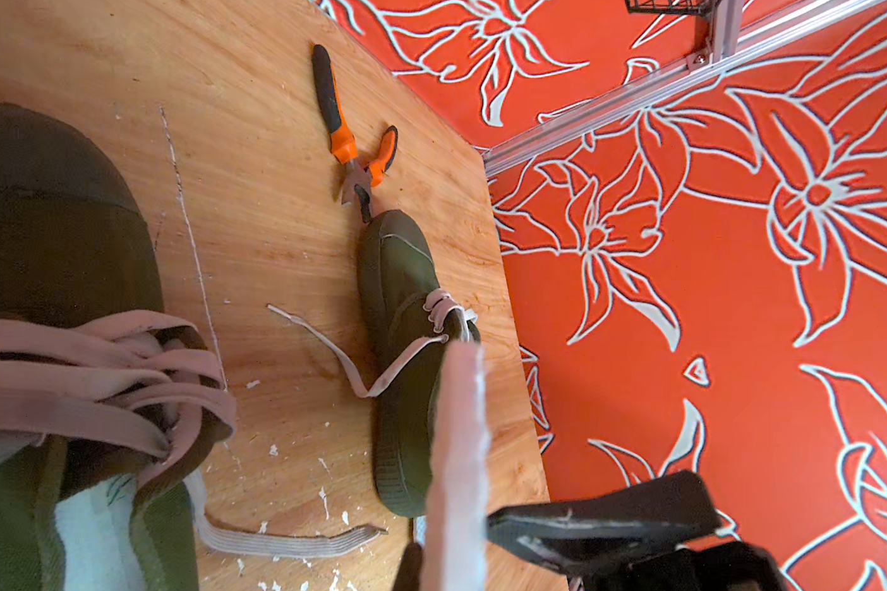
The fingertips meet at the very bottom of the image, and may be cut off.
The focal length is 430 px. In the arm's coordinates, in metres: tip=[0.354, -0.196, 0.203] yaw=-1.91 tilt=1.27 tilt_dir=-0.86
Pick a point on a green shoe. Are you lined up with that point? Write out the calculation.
Green shoe: pixel (26, 568)
Going straight down, the gripper lands at: (144, 569)
Gap right in the picture ≈ -0.030 m
Gap up in the picture ≈ 0.000 m
Picture right, in the arm's axes = (cos(yaw), sin(yaw)) = (cos(-1.91), sin(-1.91)) = (-0.333, -0.943)
Picture up, in the arm's axes = (-sin(yaw), cos(yaw)) = (0.943, -0.333)
Move = gap right × picture right + gap up × picture up = -0.030 × (-0.333, -0.943) + 0.000 × (0.943, -0.333) = (0.010, 0.028) m
New position = tip + move = (0.354, -0.196) + (0.010, 0.028) = (0.364, -0.168) m
Distance to move = √(0.010² + 0.028²) = 0.030 m
Lined up (within 0.02 m)? 0.030 ≥ 0.02, so no
